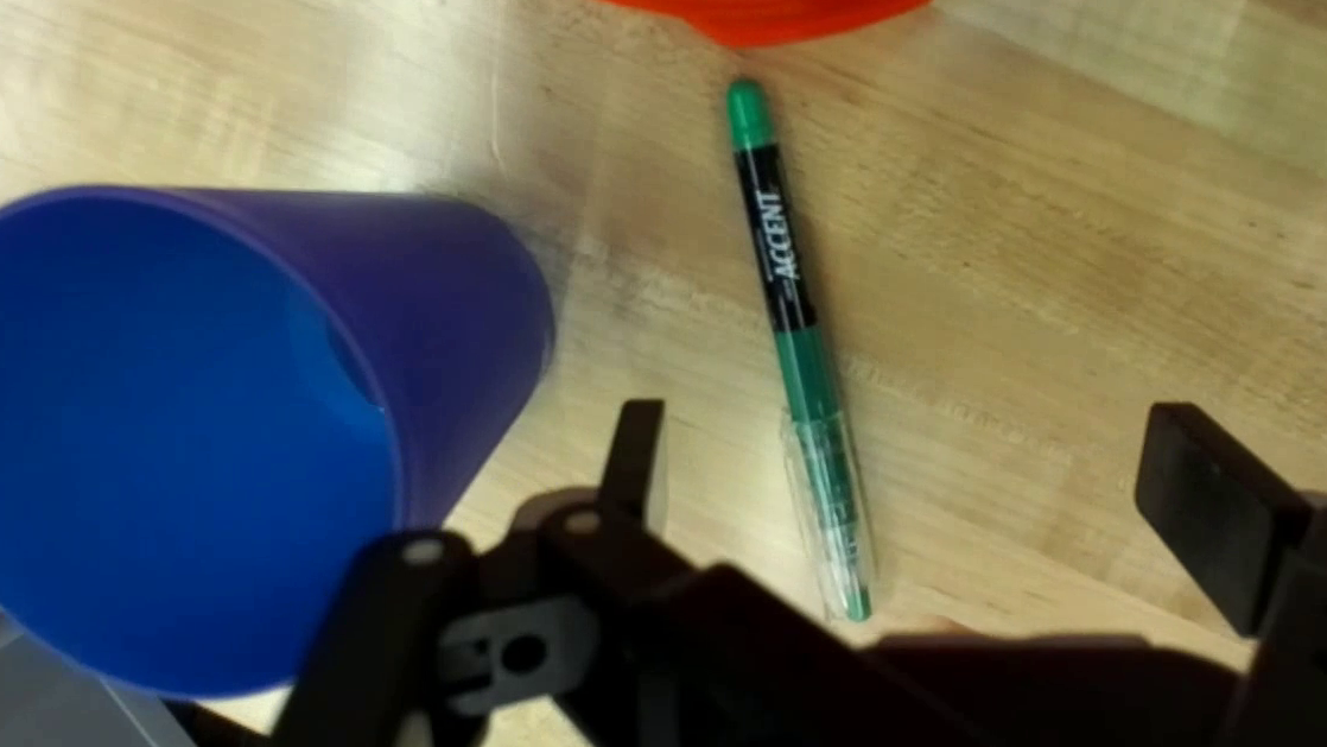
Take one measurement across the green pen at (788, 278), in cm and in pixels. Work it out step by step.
Actual span ~ 13.0 cm
Endpoints: (753, 79), (848, 618)
Span in the image = sqrt((848 - 753)**2 + (618 - 79)**2) = 547 px
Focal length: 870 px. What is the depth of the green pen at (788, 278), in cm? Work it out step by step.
Depth = focal length * actual span / span in the image = 870 * 13.0 / 547 = 20.7 cm
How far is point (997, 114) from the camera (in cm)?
19.3
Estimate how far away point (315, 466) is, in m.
0.199
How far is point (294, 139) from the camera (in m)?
0.215
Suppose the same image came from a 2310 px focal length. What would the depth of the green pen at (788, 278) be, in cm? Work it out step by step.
Depth = focal length * actual span / span in the image = 2310 * 13.0 / 547 = 54.9 cm
